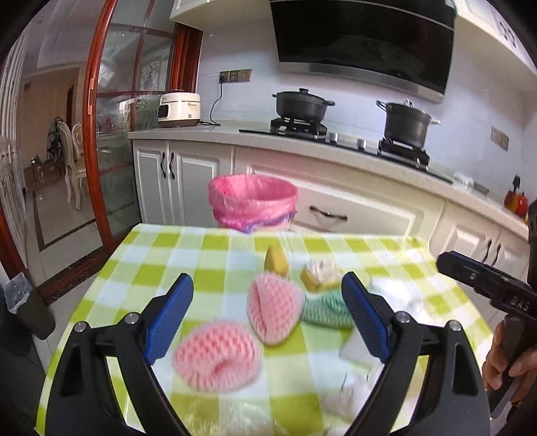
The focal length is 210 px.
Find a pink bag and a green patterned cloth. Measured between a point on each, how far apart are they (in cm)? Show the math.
Pink bag: at (245, 202), depth ≈ 47.6 cm
Green patterned cloth: at (327, 311), depth ≈ 25.2 cm
Gap across the image ≈ 21.1 cm
Depth gap = 47.6 - 25.2 = 22.4 cm
Total distance = √(gap across the image² + depth gap²) = √(21.1² + 22.4²) = 30.8 cm
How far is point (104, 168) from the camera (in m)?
0.993
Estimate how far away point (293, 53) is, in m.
0.819
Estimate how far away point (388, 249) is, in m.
0.474
